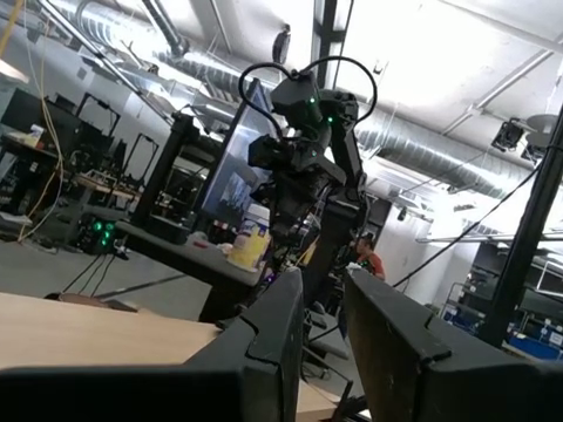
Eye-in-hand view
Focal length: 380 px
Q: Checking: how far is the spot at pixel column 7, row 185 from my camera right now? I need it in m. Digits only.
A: 3.63
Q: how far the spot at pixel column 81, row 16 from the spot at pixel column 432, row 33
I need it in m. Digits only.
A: 3.60
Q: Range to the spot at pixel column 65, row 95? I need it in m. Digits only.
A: 4.28
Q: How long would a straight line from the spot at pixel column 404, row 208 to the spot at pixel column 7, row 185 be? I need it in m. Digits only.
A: 4.26
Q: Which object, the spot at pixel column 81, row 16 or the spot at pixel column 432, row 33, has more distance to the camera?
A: spot at pixel column 81, row 16
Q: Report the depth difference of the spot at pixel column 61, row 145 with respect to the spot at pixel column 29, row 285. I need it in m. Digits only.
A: 1.06
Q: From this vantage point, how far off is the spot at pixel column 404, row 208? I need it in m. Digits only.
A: 4.65
